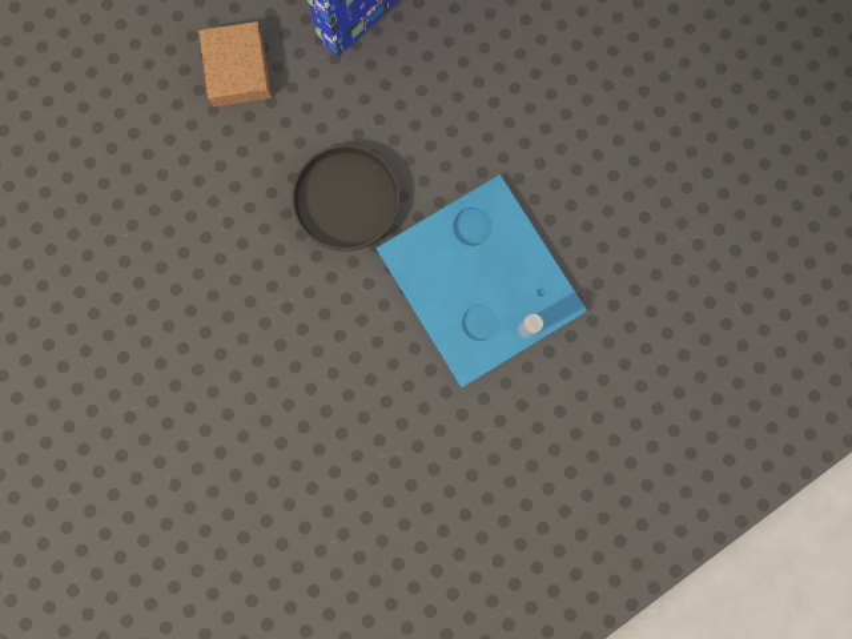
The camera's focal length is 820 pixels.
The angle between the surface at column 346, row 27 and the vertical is 0°.
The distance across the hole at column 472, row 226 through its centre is 41 mm.
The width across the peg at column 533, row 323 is 18 mm.
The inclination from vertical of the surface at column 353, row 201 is 90°.
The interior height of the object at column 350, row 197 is 13 mm.
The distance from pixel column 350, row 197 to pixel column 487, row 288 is 172 mm.
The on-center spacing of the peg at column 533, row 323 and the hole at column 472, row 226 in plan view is 120 mm.
